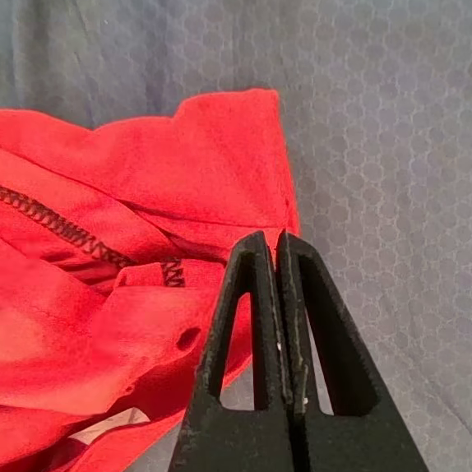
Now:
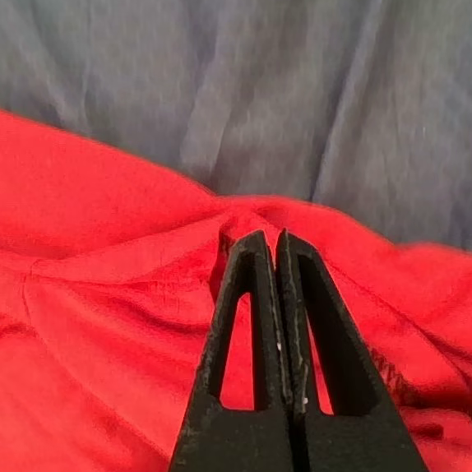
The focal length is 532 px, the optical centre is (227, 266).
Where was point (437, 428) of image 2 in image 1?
[127, 280]
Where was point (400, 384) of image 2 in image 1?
[104, 252]
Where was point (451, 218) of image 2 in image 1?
[146, 97]
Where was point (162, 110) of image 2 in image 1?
out of view
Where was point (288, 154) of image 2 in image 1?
out of view
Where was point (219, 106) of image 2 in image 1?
out of view
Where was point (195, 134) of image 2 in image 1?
out of view
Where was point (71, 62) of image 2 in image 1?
out of view
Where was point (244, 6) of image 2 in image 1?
out of view
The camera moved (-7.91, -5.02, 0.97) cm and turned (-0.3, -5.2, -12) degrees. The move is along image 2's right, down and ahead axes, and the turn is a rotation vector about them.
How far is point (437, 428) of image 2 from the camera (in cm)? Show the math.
In image 1: (127, 280)
Lens distortion: small
Without the rotation = (127, 280) rotated by (0.3, 5.2, 12) degrees = (176, 261)
Disparity in x = 176 - 437 = -261 px
Pixels from centre = 176 - 227 = -51 px
Depth = (focal length * move right - pixels from centre * move ahead) / disparity = (532 * (-7.91) - (-51) * 0.97) / (-261) = (-4208.12 - (-49.47)) / (-261) = -4158.65 / (-261) = 15.9 cm
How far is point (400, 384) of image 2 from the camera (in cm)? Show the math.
In image 1: (104, 252)
Lens distortion: small
Without the rotation = (104, 252) rotated by (0.3, 5.2, 12) degrees = (159, 230)
Disparity in x = 159 - 400 = -241 px
Pixels from centre = 159 - 227 = -68 px
Depth = (focal length * move right - pixels from centre * move ahead) / disparity = (532 * (-7.91) - (-68) * 0.97) / (-241) = (-4208.12 - (-65.96)) / (-241) = -4142.16 / (-241) = 17.2 cm
